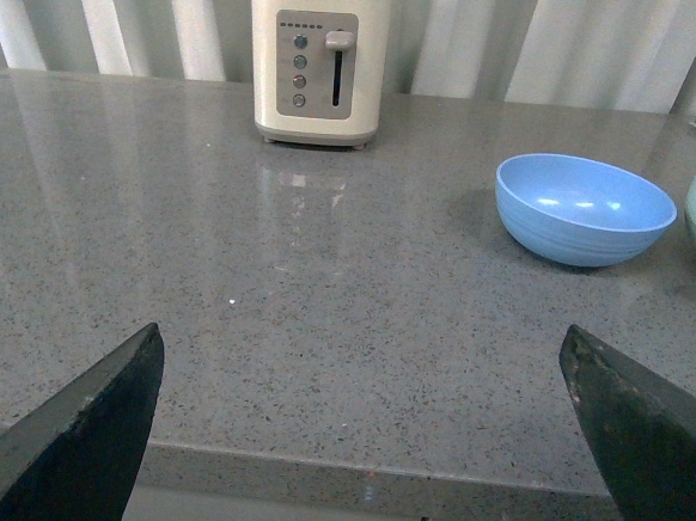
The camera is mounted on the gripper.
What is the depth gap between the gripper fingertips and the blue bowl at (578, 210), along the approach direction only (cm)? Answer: Around 31.1 centimeters forward.
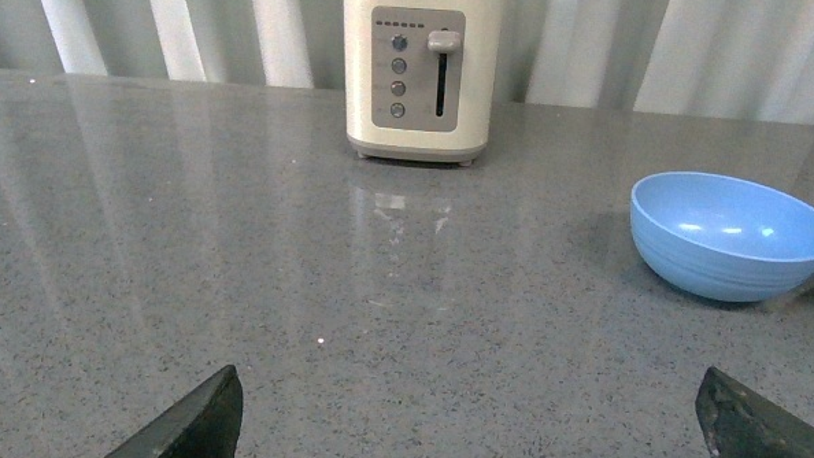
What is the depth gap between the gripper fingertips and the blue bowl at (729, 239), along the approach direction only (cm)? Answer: Around 30.5 centimeters forward.
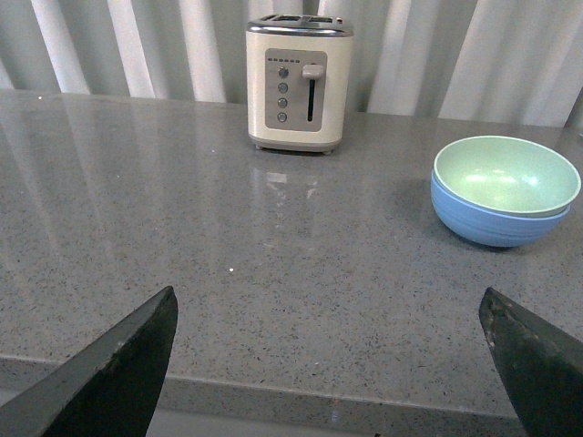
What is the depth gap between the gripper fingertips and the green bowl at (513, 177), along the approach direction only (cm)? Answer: Around 31.6 centimeters forward.
